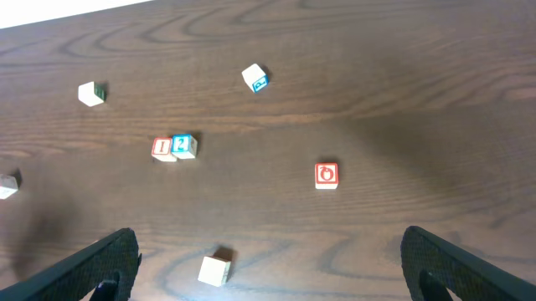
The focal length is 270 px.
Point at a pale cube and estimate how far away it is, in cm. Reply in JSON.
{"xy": [214, 266], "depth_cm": 35.7}
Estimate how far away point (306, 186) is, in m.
0.405
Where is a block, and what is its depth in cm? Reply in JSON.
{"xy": [255, 79], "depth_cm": 45.1}
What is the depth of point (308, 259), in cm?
37.1
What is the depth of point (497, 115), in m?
0.395
